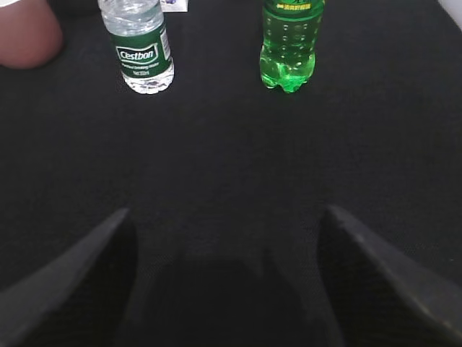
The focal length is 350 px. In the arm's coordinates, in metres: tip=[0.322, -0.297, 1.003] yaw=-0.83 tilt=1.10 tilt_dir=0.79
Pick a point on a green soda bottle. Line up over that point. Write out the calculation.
Green soda bottle: pixel (291, 21)
Spot straight below the gripper: (247, 341)
Gap right in the picture ≈ 0.054 m
Gap up in the picture ≈ 0.243 m
Picture right, in the arm's axes = (cos(yaw), sin(yaw)) = (cos(-0.83), sin(-0.83)) = (0.675, -0.738)
Picture up, in the arm's axes = (-sin(yaw), cos(yaw)) = (0.738, 0.675)
Move = gap right * picture right + gap up * picture up = 0.054 * (0.675, -0.738) + 0.243 * (0.738, 0.675) = (0.216, 0.124) m
Goal = tip + move = (0.322, -0.297) + (0.216, 0.124) = (0.538, -0.173) m
Distance to move = sqrt(0.216^2 + 0.124^2) = 0.249 m
Already lined up (within 0.02 m)? 0.249 >= 0.02, so no
